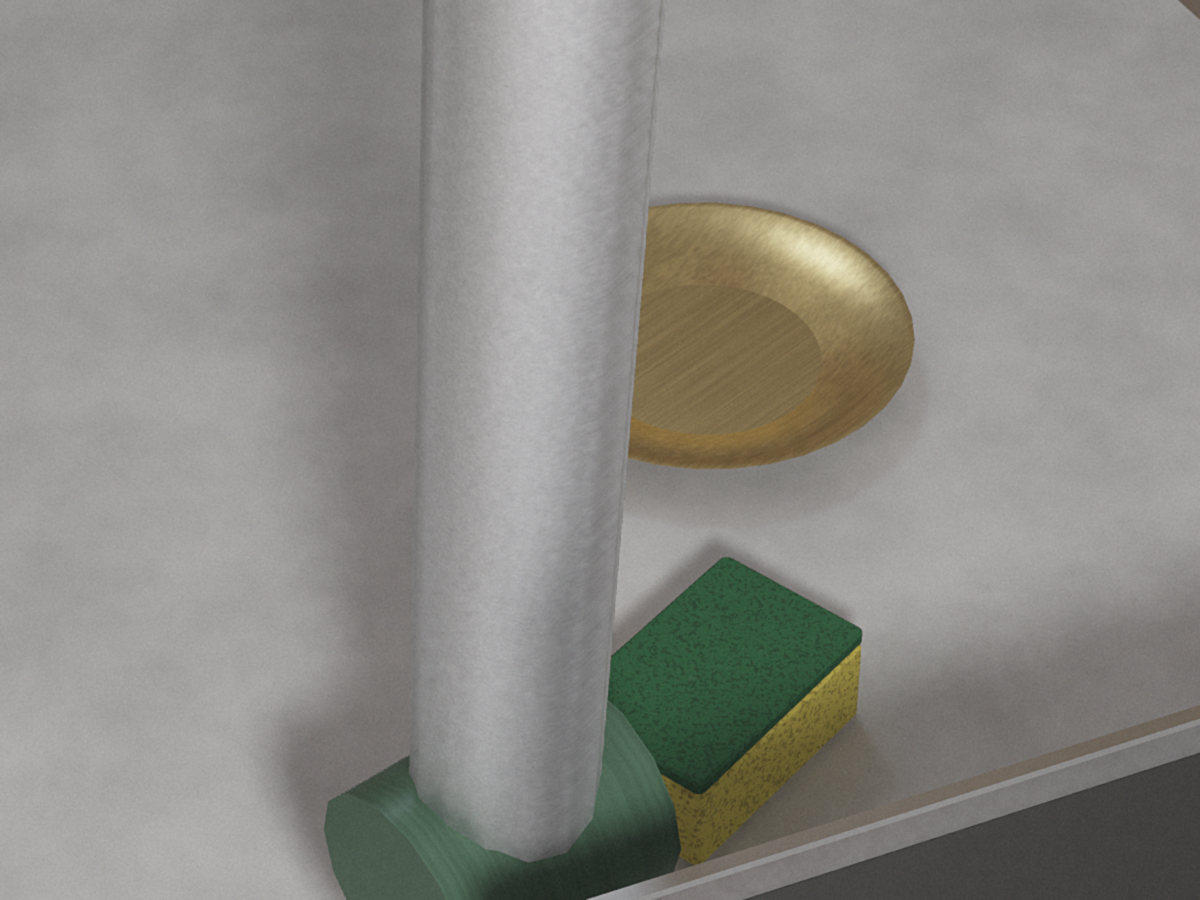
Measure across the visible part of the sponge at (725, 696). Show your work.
Physical size ~ 7.0 cm
Endpoints: (651, 620), (797, 770)
Apparent size = sqrt((797 - 651)**2 + (770 - 620)**2) = 209 px
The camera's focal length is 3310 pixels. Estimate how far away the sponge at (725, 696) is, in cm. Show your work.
Depth = focal length * physical size / apparent size = 3310 * 7.0 / 209 = 110.9 cm
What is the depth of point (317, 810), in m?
1.095
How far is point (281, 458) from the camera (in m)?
1.224
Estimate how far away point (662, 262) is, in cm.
129.5
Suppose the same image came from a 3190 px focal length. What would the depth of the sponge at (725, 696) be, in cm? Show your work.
Depth = focal length * physical size / apparent size = 3190 * 7.0 / 209 = 106.8 cm
